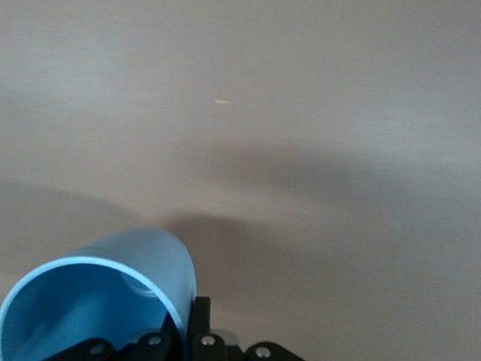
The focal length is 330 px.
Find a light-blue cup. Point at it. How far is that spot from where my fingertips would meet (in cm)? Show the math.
Where the fingertips would meet: at (190, 329), depth ≈ 16.4 cm
Light-blue cup: at (114, 289), depth ≈ 20.6 cm
Forward = object depth - fingertip depth = 20.6 - 16.4 = 4.2 cm
Right of the fingertips ≈ -5.0 cm
Down from the fingertips ≈ -0.9 cm
Straight-line distance = √(forward² + right² + down²) = √(4.2² + (-5.0)² + (-0.9)²) = 6.6 cm
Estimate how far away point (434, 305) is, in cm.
29.1
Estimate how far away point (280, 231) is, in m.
0.274
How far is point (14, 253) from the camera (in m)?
0.277
